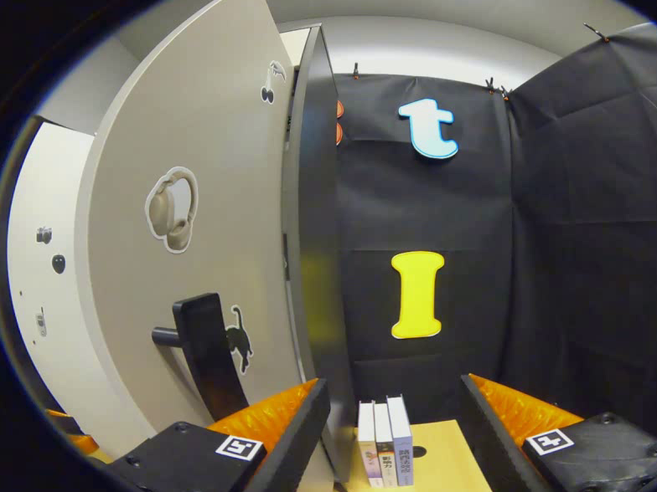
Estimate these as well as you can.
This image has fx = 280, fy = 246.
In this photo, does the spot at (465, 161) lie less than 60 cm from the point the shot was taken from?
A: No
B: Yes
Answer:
A
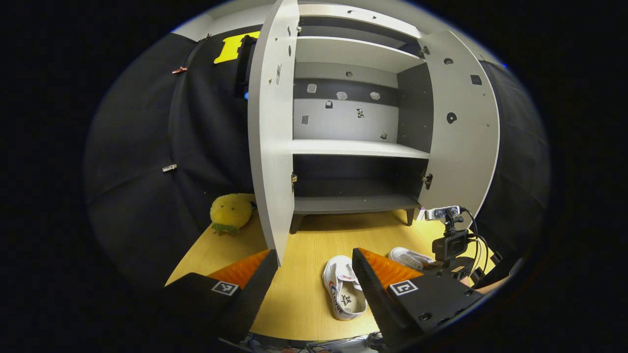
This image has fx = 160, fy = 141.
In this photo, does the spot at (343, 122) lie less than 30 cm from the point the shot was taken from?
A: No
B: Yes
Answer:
A
